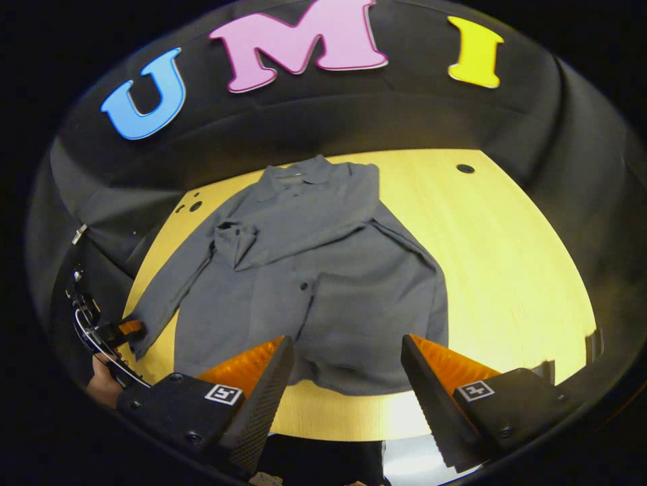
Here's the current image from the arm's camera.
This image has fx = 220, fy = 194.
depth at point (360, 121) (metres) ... 0.486
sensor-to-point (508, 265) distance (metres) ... 0.280
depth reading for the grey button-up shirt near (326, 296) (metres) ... 0.258
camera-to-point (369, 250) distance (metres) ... 0.374
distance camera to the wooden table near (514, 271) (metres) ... 0.269
